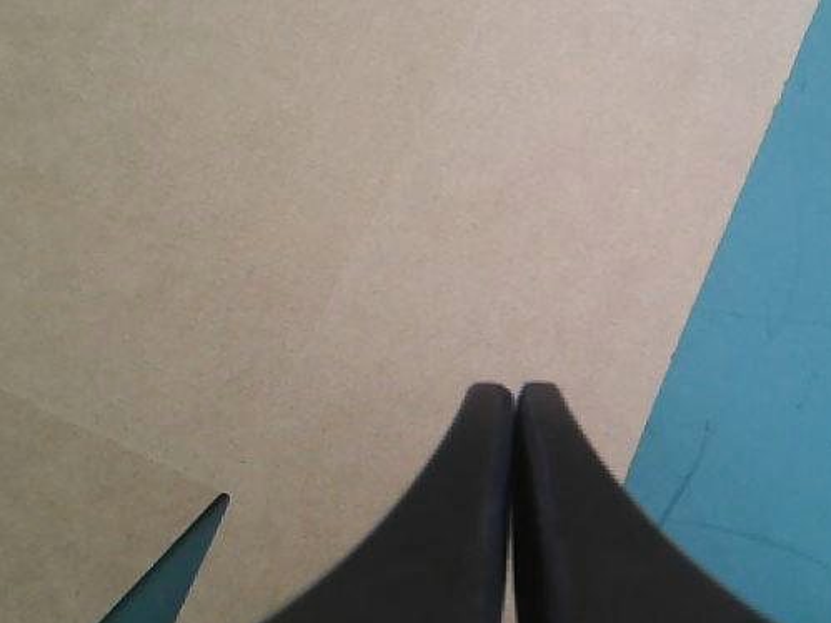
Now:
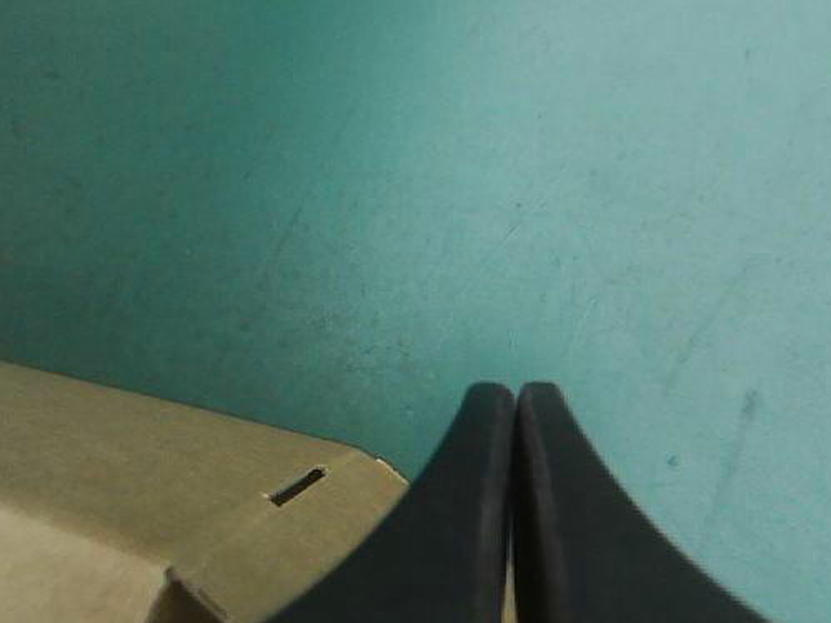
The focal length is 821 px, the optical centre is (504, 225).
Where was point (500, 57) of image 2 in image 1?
out of view
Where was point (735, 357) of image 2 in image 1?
out of view
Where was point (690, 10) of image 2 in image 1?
out of view
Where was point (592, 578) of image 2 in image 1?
on the gripper
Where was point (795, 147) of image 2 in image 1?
out of view
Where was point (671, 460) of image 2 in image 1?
out of view
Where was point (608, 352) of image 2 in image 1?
out of view
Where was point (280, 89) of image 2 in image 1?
out of view
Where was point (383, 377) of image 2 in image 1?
out of view
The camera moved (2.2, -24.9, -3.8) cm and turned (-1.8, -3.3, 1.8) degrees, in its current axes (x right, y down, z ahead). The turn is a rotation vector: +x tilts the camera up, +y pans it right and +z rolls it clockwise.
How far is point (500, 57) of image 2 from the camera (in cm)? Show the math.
Match in image 1: out of view, so can't triangulate
Depth ≈ 34.4 cm
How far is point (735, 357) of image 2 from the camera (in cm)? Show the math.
Match in image 1: out of view, so can't triangulate
Depth ≈ 32.2 cm
